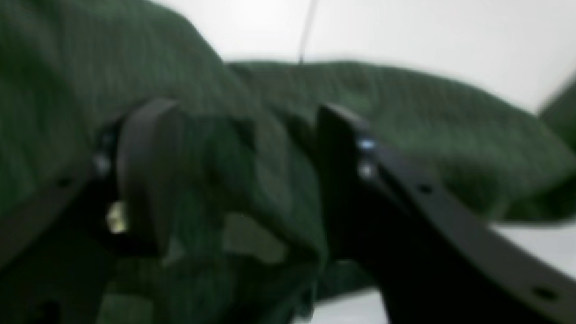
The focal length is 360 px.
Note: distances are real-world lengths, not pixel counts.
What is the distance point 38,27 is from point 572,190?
0.787 ft

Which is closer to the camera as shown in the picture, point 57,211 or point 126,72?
point 57,211

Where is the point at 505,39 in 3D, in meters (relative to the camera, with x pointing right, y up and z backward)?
(0.100, 0.057, -0.180)

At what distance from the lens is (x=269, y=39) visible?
0.163 m

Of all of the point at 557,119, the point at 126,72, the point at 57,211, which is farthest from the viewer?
the point at 557,119

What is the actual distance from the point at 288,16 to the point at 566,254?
195 mm

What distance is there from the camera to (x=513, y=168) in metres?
0.160

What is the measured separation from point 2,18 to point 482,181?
0.205m

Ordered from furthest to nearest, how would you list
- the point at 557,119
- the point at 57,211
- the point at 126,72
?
the point at 557,119
the point at 126,72
the point at 57,211

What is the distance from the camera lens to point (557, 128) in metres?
0.188

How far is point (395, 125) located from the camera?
0.159m

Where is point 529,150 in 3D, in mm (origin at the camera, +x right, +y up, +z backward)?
(101, 5, -165)

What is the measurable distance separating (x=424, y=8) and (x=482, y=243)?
0.137 m

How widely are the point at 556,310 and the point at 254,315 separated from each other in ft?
0.422

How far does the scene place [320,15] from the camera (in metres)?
0.165

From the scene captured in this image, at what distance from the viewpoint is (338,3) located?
0.165 metres

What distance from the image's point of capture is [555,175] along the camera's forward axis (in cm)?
16.6

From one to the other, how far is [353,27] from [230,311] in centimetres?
13.9

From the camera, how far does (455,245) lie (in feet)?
0.213

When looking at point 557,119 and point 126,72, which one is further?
point 557,119

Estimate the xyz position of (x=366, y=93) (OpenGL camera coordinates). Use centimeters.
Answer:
(3.3, 2.9, -16.0)

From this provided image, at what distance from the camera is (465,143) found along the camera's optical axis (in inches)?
6.31
